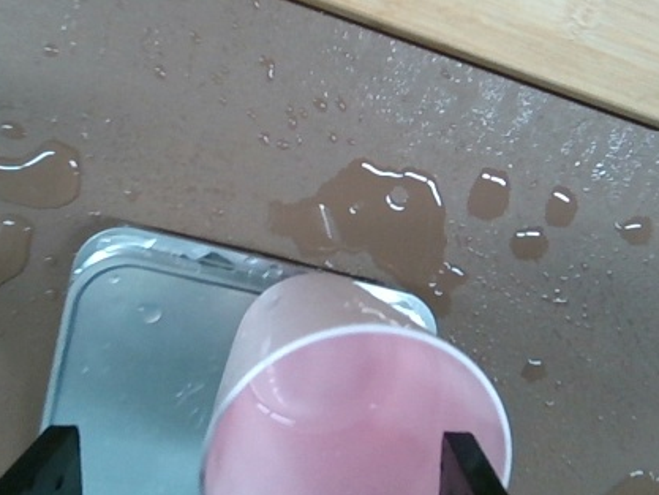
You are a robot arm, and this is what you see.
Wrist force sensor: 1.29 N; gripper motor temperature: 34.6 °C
Estimate the camera's range to the spot at pixel (621,380). Use a full sentence.
Answer: From the lens, the spot at pixel (621,380) is about 30.1 centimeters away.
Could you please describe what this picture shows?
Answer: A pink cup is held between dark gripper fingers above a silvery, rounded-corner rectangular object on a brown surface with spilled liquid, with a light wooden board at the top right.
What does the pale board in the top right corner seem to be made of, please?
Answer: Wood or bamboo
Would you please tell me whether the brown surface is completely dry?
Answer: No, it isn't.
What's the range from the camera to the spot at pixel (82,111)? Use a full sentence.
Answer: From where the picture was taken, the spot at pixel (82,111) is about 23.4 centimeters away.
distance from camera to the point near (130,351)? Use a full sentence.
Answer: The distance from the camera to the point near (130,351) is 22.1 centimeters.
depth check: the spot at pixel (487,375) beyond the pink cup near (345,470)? (yes/no)
Answer: yes
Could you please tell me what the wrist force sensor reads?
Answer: The wrist force sensor reads 1.29 N.
